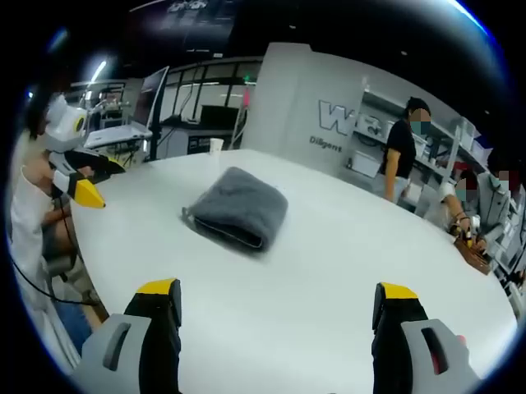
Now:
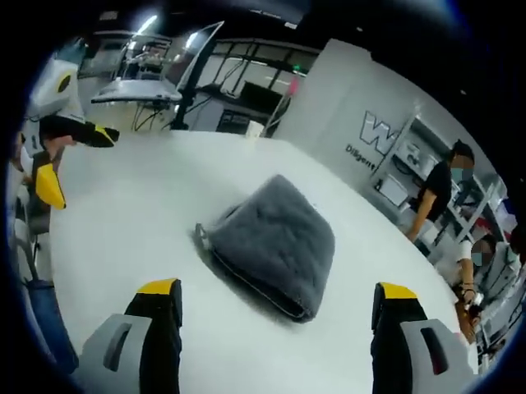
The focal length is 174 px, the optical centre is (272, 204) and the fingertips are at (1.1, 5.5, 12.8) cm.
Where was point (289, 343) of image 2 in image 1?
[257, 269]
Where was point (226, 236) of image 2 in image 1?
[202, 208]
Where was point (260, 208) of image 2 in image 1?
[221, 188]
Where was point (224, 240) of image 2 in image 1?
[201, 210]
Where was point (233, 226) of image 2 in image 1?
[206, 201]
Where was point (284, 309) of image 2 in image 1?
[248, 242]
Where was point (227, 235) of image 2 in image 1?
[202, 207]
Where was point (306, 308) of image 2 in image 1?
[262, 236]
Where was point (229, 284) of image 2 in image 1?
[210, 238]
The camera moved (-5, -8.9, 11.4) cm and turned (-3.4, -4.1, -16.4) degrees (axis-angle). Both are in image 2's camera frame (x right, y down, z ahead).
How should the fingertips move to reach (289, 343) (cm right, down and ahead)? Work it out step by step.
In image 1: (257, 269)
Lens distortion: too large to triangulate
Depth by eye ≈ 16.2 cm
Right of the camera ≈ 2.1 cm
Down from the camera ≈ 17.1 cm
Offset = (right, down, depth) - fingertips = (2.1, 17.1, 16.2) - (1.1, 5.5, 12.8) = (1.0, 11.6, 3.4) cm
Between the fingers? no
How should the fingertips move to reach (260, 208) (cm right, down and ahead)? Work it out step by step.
In image 1: (221, 188)
Lens distortion: small
Without the rotation = (221, 188) rotated by (3.4, 4.1, 16.4) degrees = (242, 166)
Parallax in y = 166 - 208 = -42 px
Pixels from centre = 166 - 204 = -38 px
Depth = (focal length * move down - pixels from centre * move ahead) / parallax = (174 * (-8.9) - (-38) * 11.4) / (-42) = (-1548.6 - (-433.2)) / (-42) = -1115.4 / (-42) = 26.6 cm
Right of the camera = (x - centre x) * depth / focal length = (260 - 272) * 26.6 / 174 = -1.8 cm
Down from the camera = (y - centre y) * depth / focal length = (208 - 204) * 26.6 / 174 = 0.6 cm
Offset = (right, down, depth) - fingertips = (-1.8, 0.6, 26.6) - (1.1, 5.5, 12.8) = (-2.9, -4.9, 13.8) cm
Between the fingers? no
